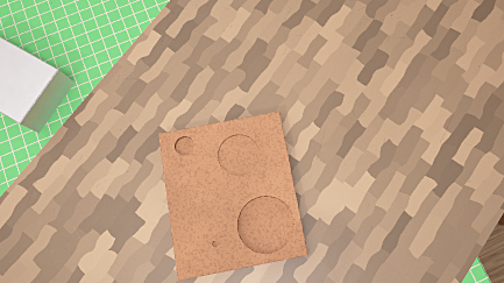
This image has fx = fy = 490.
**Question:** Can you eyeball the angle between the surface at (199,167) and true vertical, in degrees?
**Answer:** About 90 degrees

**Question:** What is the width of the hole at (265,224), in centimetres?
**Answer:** About 5cm

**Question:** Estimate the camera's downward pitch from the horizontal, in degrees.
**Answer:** About 77 degrees

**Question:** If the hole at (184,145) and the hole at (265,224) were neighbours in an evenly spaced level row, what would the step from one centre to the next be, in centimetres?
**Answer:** About 9cm

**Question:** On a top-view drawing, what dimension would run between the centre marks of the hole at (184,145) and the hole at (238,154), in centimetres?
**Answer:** About 5cm

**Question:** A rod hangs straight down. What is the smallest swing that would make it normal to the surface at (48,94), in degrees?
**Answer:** About 89 degrees

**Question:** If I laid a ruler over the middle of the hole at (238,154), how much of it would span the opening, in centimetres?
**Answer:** About 4cm

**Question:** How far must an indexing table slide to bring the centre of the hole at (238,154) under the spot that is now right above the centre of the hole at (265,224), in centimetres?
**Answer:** About 6cm

